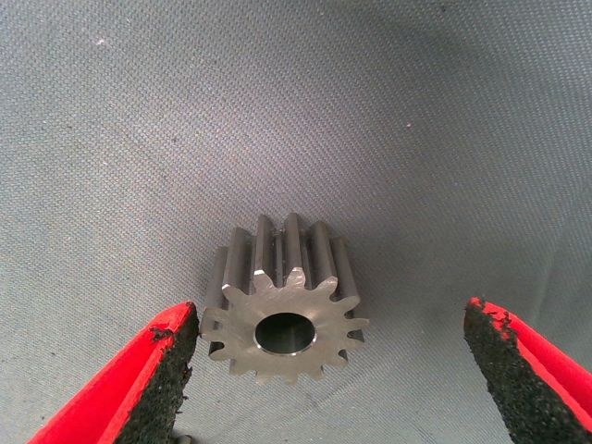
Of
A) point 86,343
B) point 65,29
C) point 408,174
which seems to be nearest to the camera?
point 65,29

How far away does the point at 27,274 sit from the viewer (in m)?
0.103

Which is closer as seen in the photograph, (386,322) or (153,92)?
(153,92)

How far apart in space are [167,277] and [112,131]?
4.5 cm

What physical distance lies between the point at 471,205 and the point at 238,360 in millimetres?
77

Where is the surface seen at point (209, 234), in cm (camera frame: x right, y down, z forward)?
(-2.6, 0.5, 10.1)

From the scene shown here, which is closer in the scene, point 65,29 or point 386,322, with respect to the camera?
point 65,29

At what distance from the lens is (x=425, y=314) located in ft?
0.400

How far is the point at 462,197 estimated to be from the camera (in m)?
0.100

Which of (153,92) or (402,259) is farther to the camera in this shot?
(402,259)

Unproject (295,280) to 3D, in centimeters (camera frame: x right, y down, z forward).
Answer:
(-0.1, 1.4, 7.9)

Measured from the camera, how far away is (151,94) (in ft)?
0.265

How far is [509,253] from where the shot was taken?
111 millimetres

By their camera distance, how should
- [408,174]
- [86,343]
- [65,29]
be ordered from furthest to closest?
[86,343] → [408,174] → [65,29]

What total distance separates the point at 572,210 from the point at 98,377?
0.421 feet

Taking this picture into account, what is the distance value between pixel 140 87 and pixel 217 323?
57 millimetres

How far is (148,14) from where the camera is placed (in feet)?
0.239

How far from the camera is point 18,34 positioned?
7.3 cm

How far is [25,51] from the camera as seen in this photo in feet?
0.245

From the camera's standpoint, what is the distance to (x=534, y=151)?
9.4 cm

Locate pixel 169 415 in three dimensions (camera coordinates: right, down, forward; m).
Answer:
(-0.030, 0.045, 0.080)

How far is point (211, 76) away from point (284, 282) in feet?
0.162

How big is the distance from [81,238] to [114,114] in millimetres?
38
